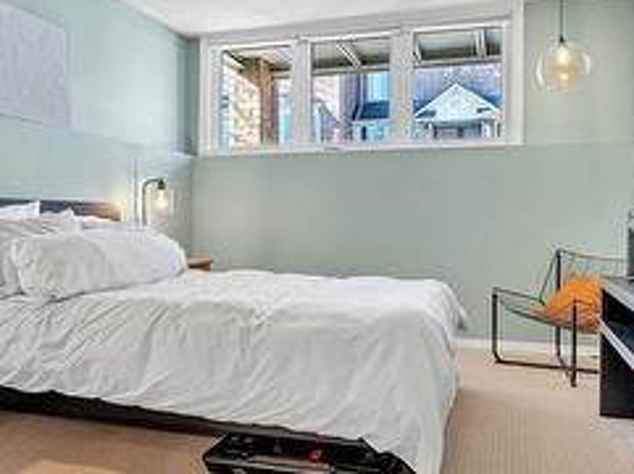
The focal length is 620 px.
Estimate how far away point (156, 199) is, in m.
4.883
